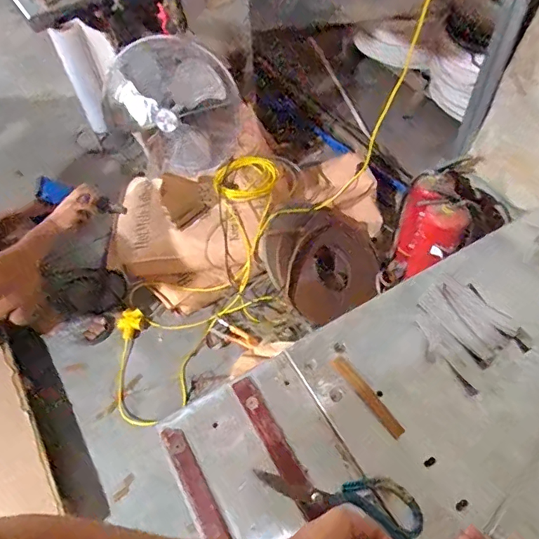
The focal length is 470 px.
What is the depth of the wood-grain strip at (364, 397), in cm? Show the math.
Endpoints: (335, 357), (401, 435)
Real span ~ 14.8 cm
Span in pixels = sqrt((401 - 335)**2 + (435 - 357)**2) = 102 px
Distance from the camera = focal length * real span / span in pixels = 470 * 14.8 / 102 = 68.2 cm
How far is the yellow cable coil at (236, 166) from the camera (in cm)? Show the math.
Endpoints: (214, 178), (277, 178)
Real span ~ 23.6 cm
Span in pixels = 277 - 214 = 63 px
Distance from the camera = focal length * real span / span in pixels = 470 * 23.6 / 63 = 176.1 cm
